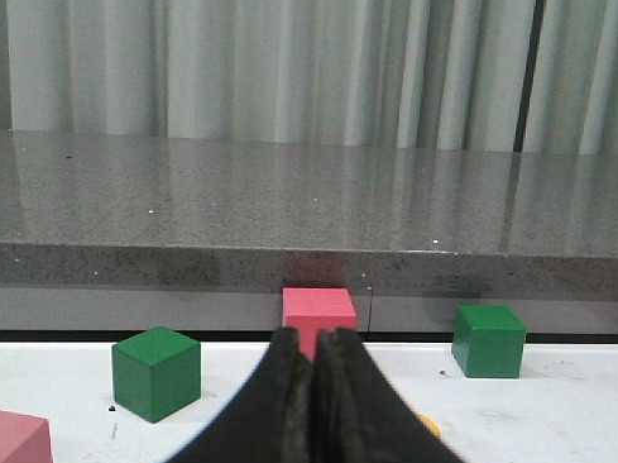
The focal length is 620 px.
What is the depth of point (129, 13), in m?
1.10
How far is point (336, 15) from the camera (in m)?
1.14
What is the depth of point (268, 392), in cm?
9.2
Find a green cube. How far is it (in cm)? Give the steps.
Position in the image: (157, 363)
Opposite edges: (156, 328), (156, 421)
Apparent span = 421 - 328 = 93 px
Actual span ≈ 7.2 cm
Distance = focal length × actual span / apparent span = 620 × 7.2 / 93 = 48.0 cm
